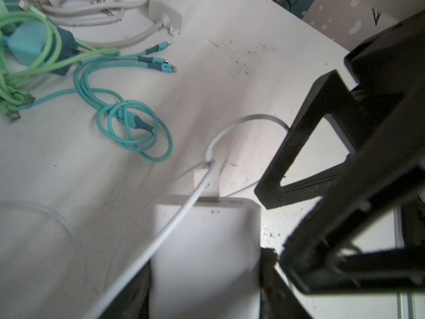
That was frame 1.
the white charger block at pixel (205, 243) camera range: 76mm
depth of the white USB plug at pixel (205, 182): 86mm
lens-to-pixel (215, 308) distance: 76mm
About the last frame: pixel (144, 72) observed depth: 225mm
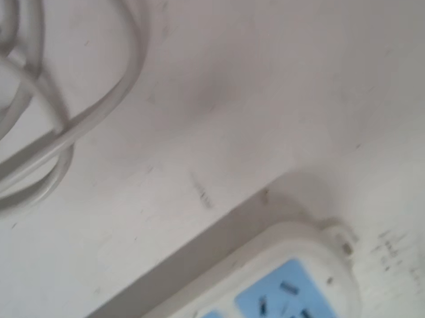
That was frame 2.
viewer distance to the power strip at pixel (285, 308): 133mm
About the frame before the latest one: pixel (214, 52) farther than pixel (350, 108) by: 172mm
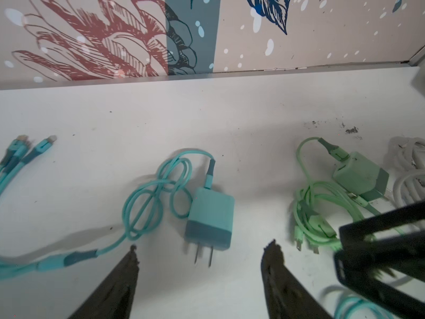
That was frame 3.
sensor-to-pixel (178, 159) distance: 217mm
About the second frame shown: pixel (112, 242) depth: 172mm
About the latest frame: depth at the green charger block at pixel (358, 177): 224mm
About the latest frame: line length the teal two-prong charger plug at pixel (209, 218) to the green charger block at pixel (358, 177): 185mm
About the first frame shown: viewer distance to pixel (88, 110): 186mm
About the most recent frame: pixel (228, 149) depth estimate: 240mm
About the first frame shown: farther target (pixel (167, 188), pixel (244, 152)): Pixel (244, 152)
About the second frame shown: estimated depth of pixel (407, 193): 147mm
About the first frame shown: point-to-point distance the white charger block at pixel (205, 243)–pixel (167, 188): 114mm
